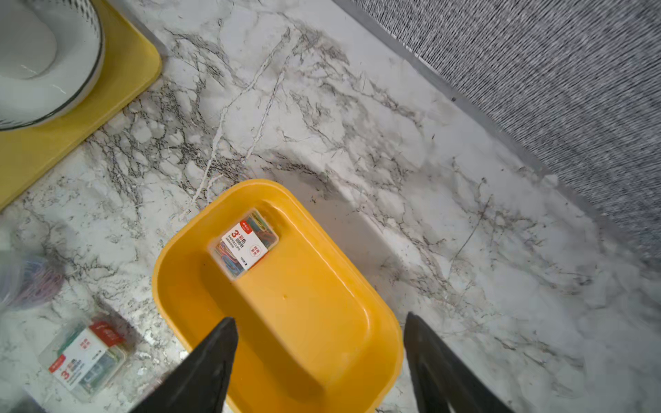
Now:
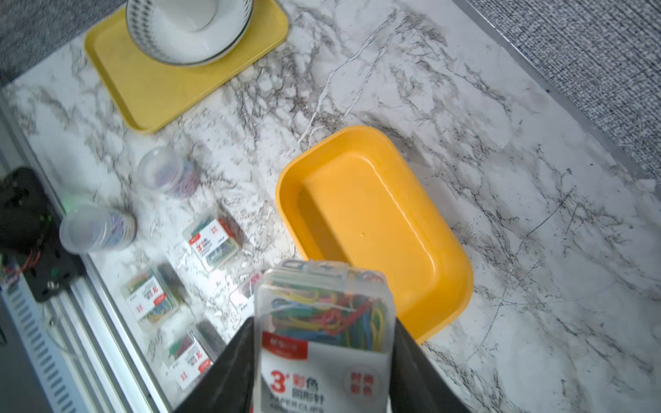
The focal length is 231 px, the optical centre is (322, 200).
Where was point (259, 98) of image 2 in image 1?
[136, 152]
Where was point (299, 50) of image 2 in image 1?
[181, 86]
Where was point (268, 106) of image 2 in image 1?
[149, 161]
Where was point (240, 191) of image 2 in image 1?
[124, 276]
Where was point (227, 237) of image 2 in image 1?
[106, 349]
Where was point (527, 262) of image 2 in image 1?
[460, 284]
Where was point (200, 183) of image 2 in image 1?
[66, 277]
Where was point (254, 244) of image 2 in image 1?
[152, 341]
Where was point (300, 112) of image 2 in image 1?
[191, 162]
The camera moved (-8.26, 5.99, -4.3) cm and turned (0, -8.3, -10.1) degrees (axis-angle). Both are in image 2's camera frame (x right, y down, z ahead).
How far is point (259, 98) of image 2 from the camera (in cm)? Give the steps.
Same point in image 1: (136, 152)
Lens distortion: small, but non-square pixels can throw off triangulation
Estimated depth ≈ 37.9 cm
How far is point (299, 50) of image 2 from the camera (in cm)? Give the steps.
Same point in image 1: (181, 86)
Lens distortion: small, but non-square pixels can throw off triangulation
Estimated depth ≈ 39.3 cm
